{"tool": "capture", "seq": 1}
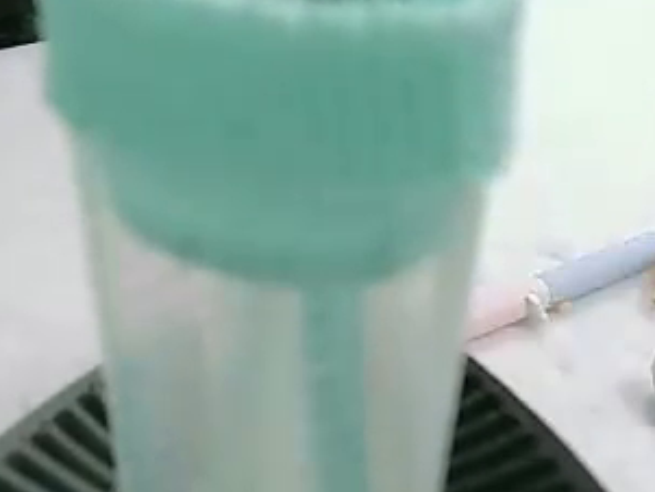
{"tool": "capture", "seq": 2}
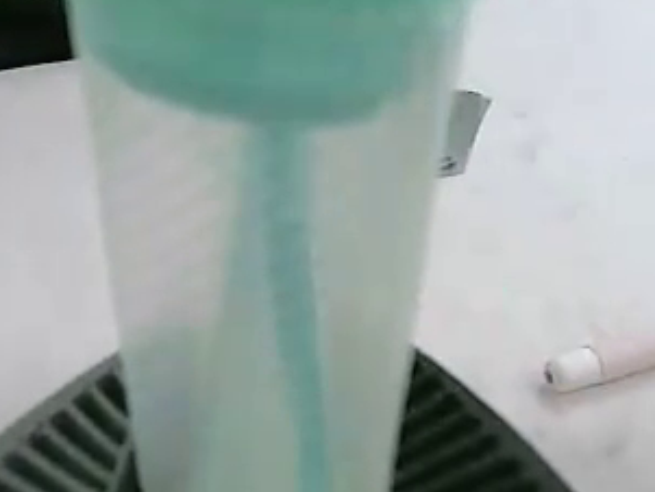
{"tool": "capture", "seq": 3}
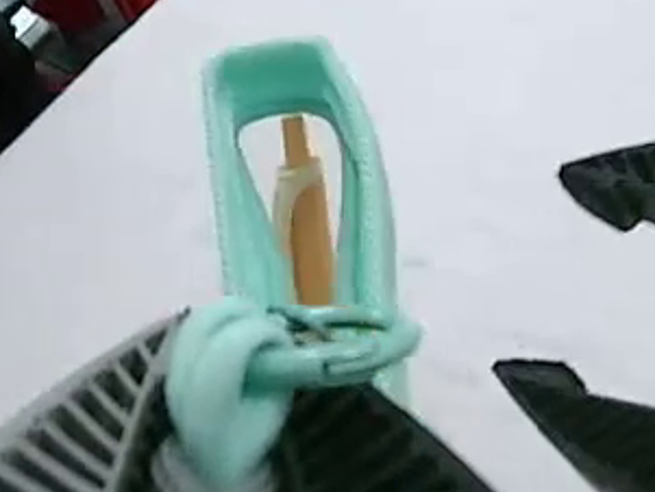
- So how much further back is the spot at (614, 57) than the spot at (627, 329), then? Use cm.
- 8.0 centimeters farther.
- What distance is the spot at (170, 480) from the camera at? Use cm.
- 10.4 centimeters, roughly.
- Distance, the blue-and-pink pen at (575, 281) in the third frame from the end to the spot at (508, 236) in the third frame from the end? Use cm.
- Looks like 3.6 centimeters.
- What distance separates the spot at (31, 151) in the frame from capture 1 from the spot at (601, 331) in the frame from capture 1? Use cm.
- ~23.9 centimeters
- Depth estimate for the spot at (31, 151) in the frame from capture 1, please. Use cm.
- Estimated at 41.2 centimeters.
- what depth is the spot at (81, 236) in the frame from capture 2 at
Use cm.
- 37.3 centimeters or so.
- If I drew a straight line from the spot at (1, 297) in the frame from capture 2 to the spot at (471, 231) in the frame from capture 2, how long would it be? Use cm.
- Approximately 17.4 centimeters.
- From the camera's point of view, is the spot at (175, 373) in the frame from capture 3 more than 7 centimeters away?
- yes
